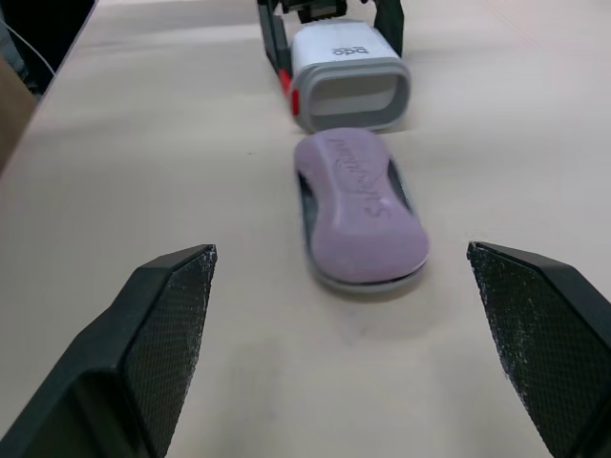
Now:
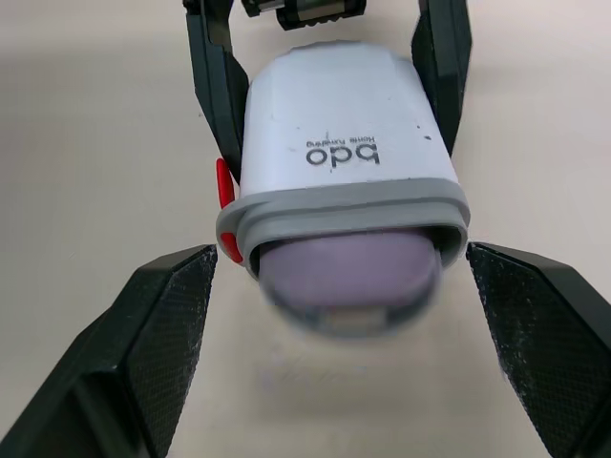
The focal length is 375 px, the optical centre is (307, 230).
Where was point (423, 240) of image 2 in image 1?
moved
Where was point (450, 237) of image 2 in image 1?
moved
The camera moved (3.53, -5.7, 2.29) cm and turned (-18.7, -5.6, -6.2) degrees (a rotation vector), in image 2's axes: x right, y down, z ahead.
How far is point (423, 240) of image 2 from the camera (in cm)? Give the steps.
Match in image 1: it moved, so can't triangulate
Estimated depth ≈ 9.6 cm
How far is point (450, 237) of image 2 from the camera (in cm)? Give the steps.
Match in image 1: it moved, so can't triangulate
Estimated depth ≈ 10.2 cm
